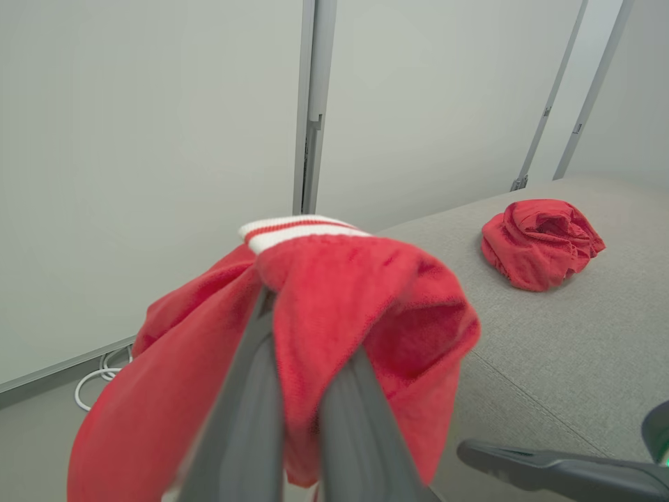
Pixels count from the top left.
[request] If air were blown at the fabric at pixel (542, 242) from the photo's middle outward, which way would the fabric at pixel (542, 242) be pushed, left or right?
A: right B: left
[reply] A
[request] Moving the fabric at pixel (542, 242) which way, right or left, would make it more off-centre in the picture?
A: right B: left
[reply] A
